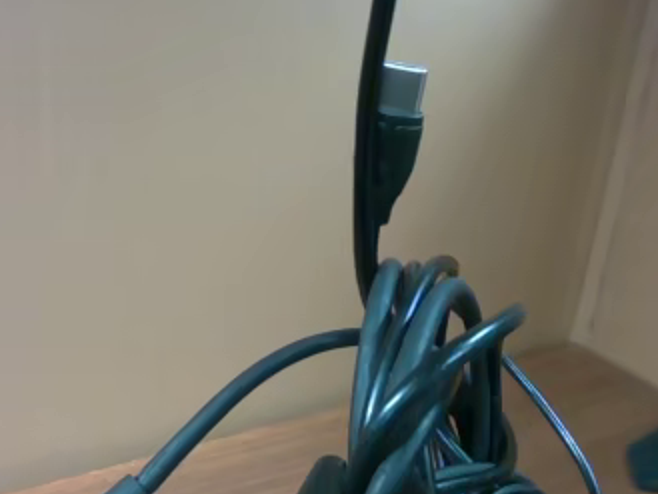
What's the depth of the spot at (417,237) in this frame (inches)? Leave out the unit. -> 32.3
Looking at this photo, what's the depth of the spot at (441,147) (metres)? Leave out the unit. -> 0.794
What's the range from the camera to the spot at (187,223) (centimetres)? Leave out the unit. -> 66.5
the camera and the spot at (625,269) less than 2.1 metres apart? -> Yes
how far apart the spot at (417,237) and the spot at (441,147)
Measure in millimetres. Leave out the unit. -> 116
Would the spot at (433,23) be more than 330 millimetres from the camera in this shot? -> Yes
